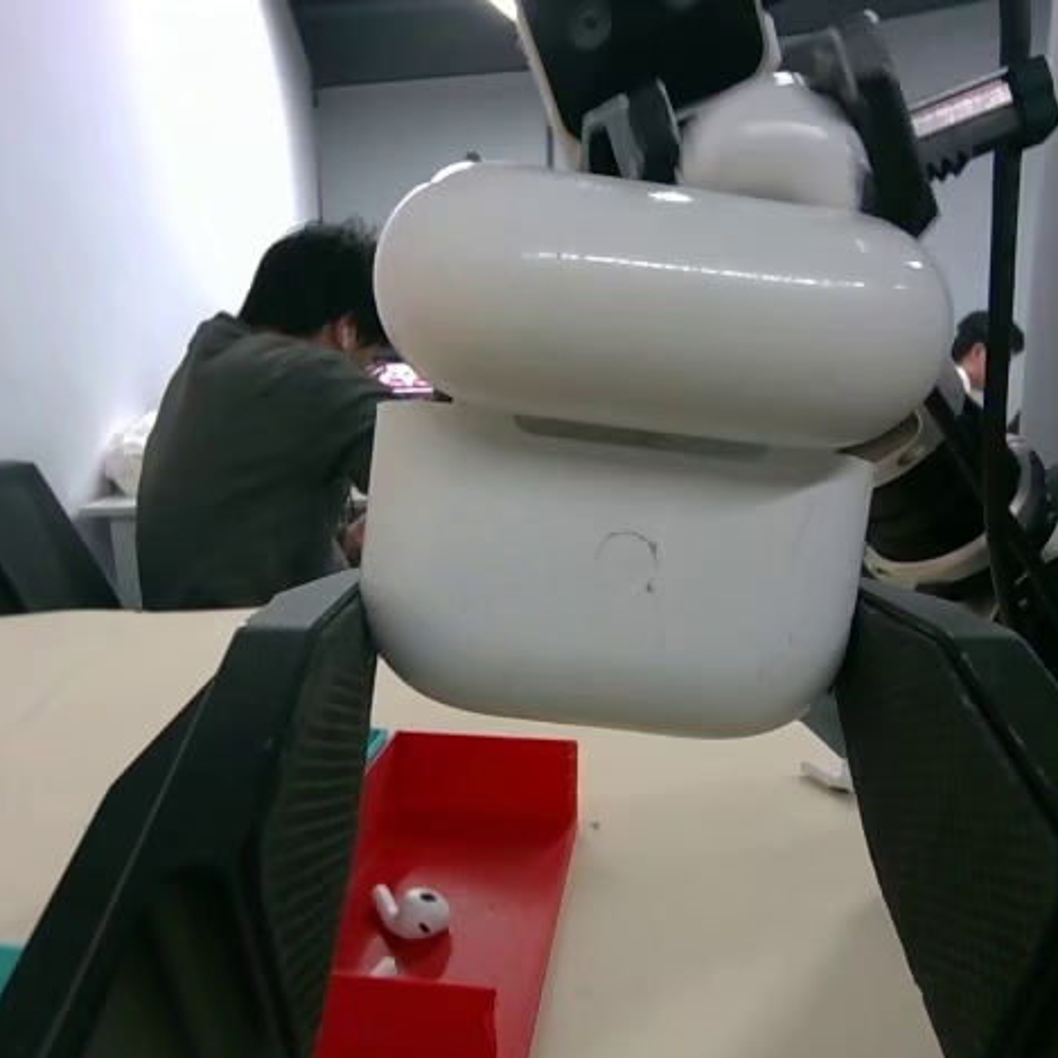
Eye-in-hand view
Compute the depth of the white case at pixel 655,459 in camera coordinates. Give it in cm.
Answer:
Approximately 8.7 centimetres.
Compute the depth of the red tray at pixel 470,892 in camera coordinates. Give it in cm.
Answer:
Approximately 32.0 centimetres.
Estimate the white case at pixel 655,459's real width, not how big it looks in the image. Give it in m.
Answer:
About 0.050 metres.
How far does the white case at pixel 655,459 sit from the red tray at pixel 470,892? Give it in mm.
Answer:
The distance is about 272 millimetres.
